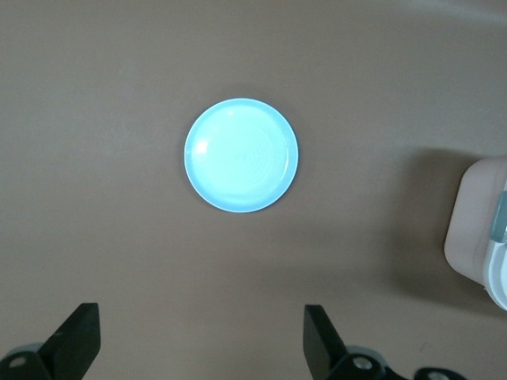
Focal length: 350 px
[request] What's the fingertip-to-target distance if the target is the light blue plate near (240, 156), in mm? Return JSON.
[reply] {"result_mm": 434}
